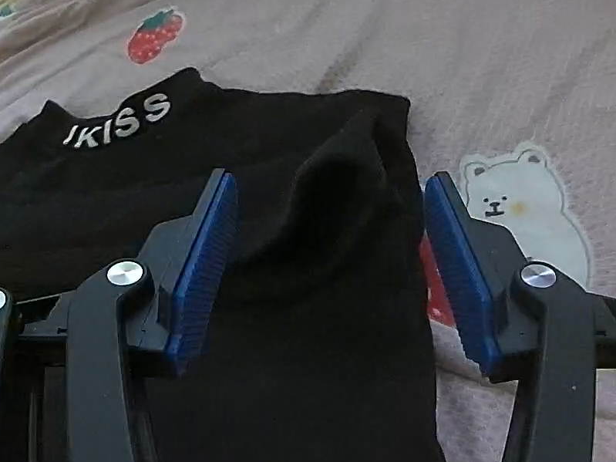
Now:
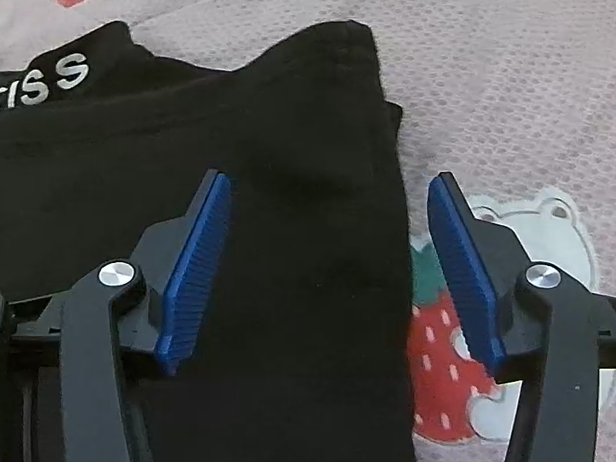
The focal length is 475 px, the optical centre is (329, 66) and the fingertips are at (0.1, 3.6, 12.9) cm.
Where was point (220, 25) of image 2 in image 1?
[272, 62]
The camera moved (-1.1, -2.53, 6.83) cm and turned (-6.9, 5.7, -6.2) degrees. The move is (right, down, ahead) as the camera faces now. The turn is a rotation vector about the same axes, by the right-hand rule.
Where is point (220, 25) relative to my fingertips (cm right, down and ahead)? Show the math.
Match in image 1: (272, 62)
Lens distortion: small
Without the rotation = (272, 62) rotated by (6.9, -5.7, 6.2) degrees = (227, -5)
Shift in y = -5 - 25 = -30 px
Pixels from centre = -5 - 66 = -71 px
Depth = (focal length * move down - pixels from centre * move ahead) / shift = (475 * (-2.53) - (-71) * 6.83) / (-30) = (-1201.75 - (-484.93)) / (-30) = -716.82 / (-30) = 23.9 cm
Right of the camera = (x - centre x) * depth / focal length = (220 - 329) * 23.9 / 475 = -5.5 cm
Down from the camera = (y - centre y) * depth / focal length = (25 - 66) * 23.9 / 475 = -2.1 cm
Offset = (right, down, depth) - fingertips = (-5.5, -2.1, 23.9) - (0.1, 3.6, 12.9) = (-5.6, -5.7, 11.0) cm
Would the fingertips close on that exact spot? no
